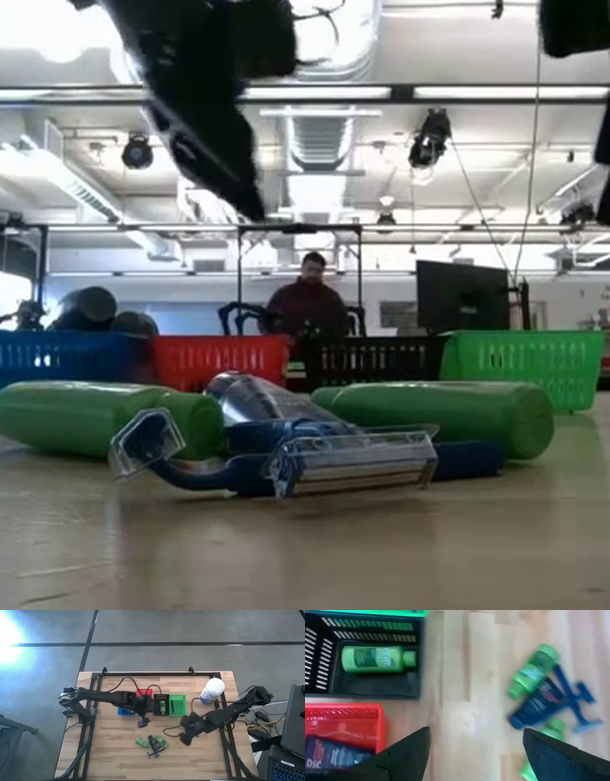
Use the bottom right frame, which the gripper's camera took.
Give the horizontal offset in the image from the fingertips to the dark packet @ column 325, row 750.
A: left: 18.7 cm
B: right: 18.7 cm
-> A
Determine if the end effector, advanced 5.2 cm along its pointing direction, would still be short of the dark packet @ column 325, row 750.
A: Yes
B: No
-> A
